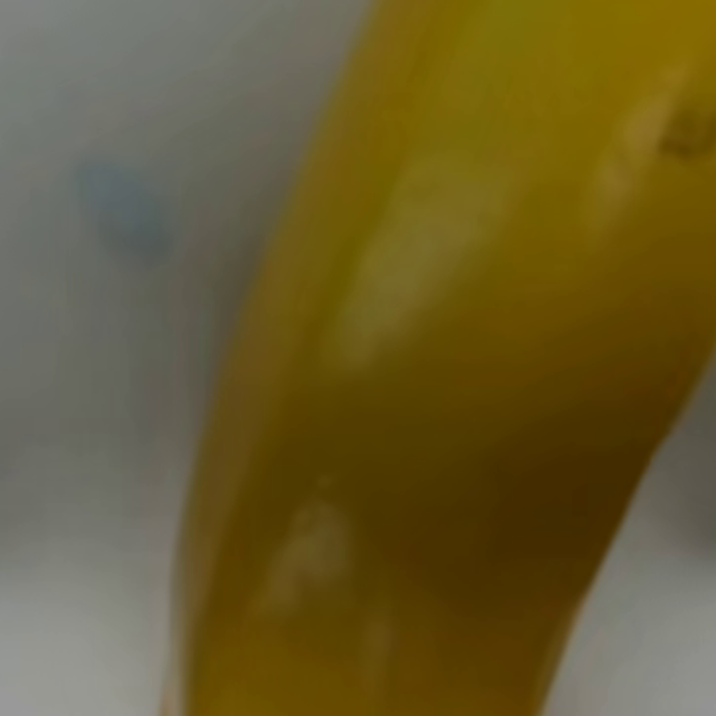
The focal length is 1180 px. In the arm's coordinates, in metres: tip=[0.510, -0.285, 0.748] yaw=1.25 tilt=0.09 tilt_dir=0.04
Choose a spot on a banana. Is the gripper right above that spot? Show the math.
Banana: pixel (509, 298)
Where the gripper would land: (314, 589)
Gap right in the image ≈ 0.016 m
Gap up in the image ≈ 0.034 m
Image right, in the arm's axes = (cos(yaw), sin(yaw)) = (cos(1.25), sin(1.25)) = (0.315, 0.949)
Image up, in the arm's axes = (-sin(yaw), cos(yaw)) = (-0.949, 0.315)
Move = gap right * image right + gap up * image up = 0.016 * (0.315, 0.949) + 0.034 * (-0.949, 0.315) = (-0.027, 0.026) m
New position = tip + move = (0.510, -0.285) + (-0.027, 0.026) = (0.483, -0.259) m
Length of the move = sqrt((-0.027)^2 + 0.026^2) = 0.037 m
Lined up (within 0.02 m)? 0.037 >= 0.02, so no
